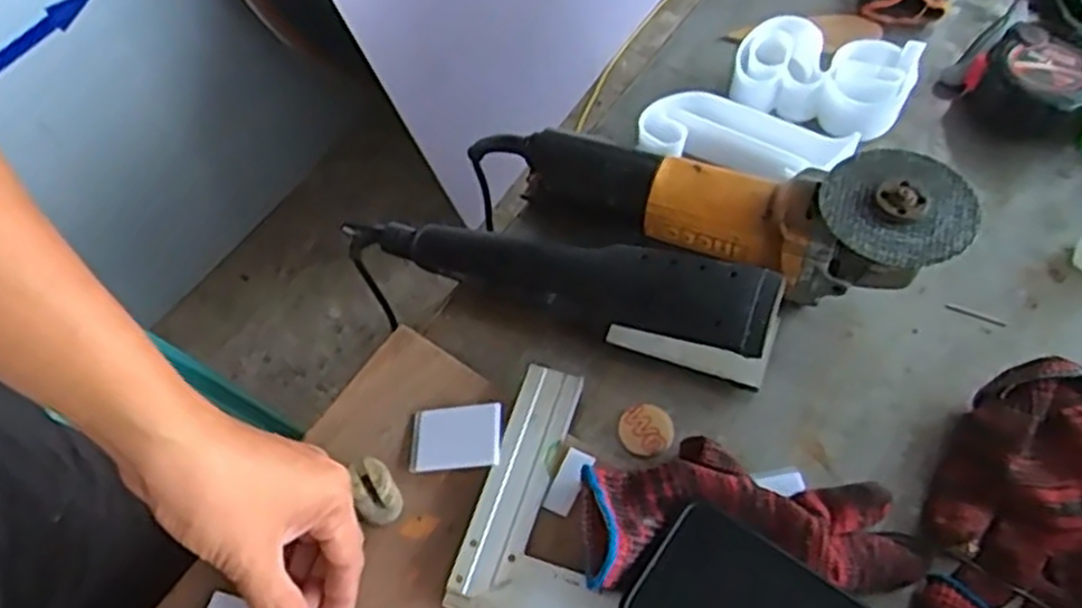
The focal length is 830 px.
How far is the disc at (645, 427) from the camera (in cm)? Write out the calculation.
Opposite edges: (617, 431), (674, 431)
Actual size ~ 3.6 cm
Apparent size = 674 - 617 = 57 px
Depth = focal length * actual size / apparent size = 830 * 3.6 / 57 = 52.4 cm
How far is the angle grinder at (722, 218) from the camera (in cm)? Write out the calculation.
Opposite edges: (483, 205), (976, 233)
Actual size ~ 33.0 cm
Apparent size = sqrt((976 - 483)**2 + (233 - 205)**2) = 494 px
Depth = focal length * actual size / apparent size = 830 * 33.0 / 494 = 55.4 cm
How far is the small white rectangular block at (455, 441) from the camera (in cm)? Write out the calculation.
Opposite edges: (411, 442), (501, 433)
Actual size ~ 5.4 cm
Apparent size = sqrt((501 - 411)**2 + (442 - 433)**2) = 90 px
Depth = focal length * actual size / apparent size = 830 * 5.4 / 90 = 49.8 cm
